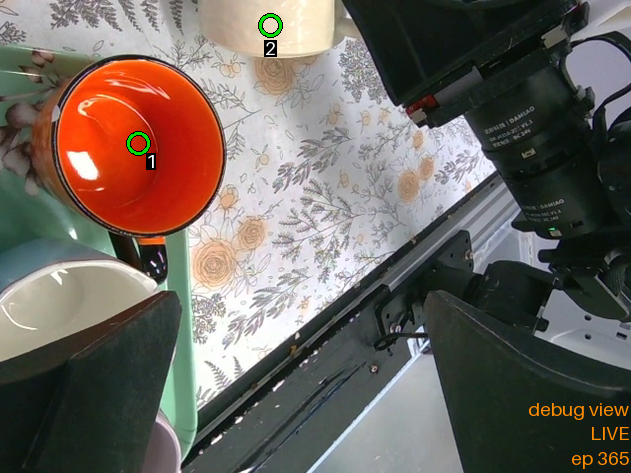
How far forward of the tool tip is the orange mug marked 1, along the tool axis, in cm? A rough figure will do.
15
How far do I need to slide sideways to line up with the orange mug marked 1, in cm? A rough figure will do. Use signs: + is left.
+11
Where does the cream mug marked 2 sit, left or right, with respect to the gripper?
left
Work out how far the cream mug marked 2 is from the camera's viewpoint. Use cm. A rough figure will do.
25
